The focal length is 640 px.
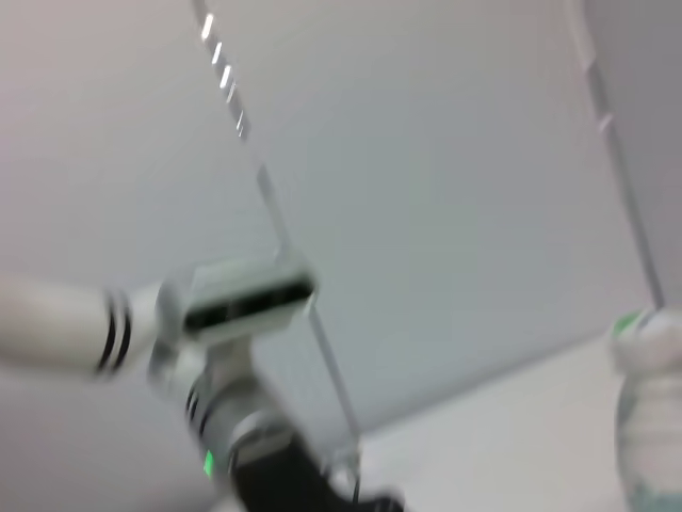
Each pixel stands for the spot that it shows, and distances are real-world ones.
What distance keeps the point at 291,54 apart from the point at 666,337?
565 mm

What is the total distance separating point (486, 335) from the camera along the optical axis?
80.6cm

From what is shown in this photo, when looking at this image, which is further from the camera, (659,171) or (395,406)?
(395,406)

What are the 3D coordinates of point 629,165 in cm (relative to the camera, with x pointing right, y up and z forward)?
(32.3, 10.6, 75.0)

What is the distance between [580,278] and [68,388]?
615 mm

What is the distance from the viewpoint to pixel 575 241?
0.801m

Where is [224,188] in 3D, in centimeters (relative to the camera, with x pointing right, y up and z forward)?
(-14.4, 8.1, 75.1)

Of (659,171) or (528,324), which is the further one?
(528,324)

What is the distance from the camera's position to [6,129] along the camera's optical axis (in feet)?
2.340

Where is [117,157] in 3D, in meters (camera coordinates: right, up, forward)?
(-0.259, 0.113, 0.730)

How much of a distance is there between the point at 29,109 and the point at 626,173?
679 mm

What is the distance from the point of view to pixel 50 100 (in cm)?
71.5

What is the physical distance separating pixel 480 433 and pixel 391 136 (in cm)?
35.3

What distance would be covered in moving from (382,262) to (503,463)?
0.274m

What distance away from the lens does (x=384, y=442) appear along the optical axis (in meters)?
0.775

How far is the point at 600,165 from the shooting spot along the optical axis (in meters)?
0.791

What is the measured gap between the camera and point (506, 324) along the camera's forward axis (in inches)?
31.72

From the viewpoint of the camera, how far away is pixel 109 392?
728mm

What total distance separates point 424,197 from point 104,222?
372mm

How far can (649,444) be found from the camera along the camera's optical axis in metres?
0.307
